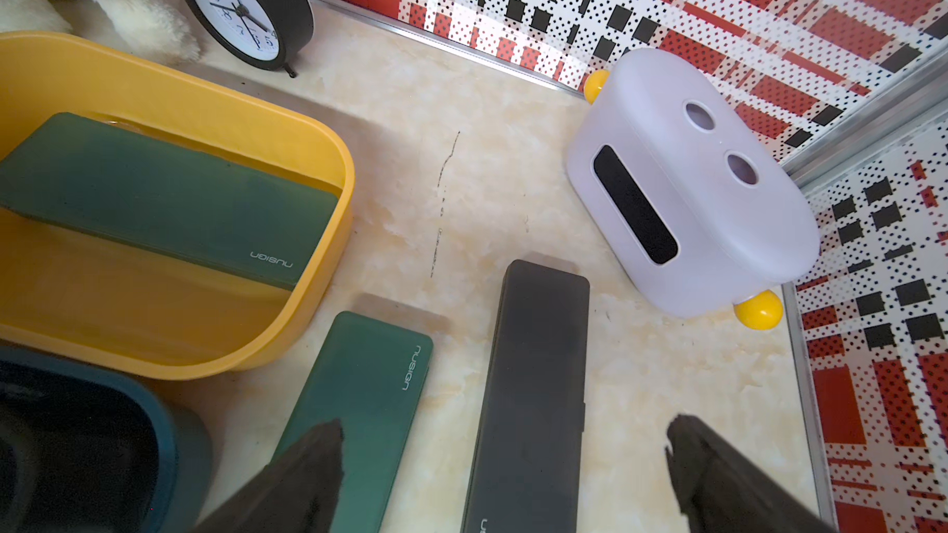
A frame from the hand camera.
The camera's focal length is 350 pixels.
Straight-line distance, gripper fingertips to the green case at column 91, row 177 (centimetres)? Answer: 32.0 cm
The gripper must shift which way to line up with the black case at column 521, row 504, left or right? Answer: Right
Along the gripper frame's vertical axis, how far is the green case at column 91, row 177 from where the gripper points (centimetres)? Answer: 2.4 cm up
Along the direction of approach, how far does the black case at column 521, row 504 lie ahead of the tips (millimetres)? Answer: 66 mm
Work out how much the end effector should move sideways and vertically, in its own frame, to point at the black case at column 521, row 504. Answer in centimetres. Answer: 1.1 cm right, 14.2 cm down
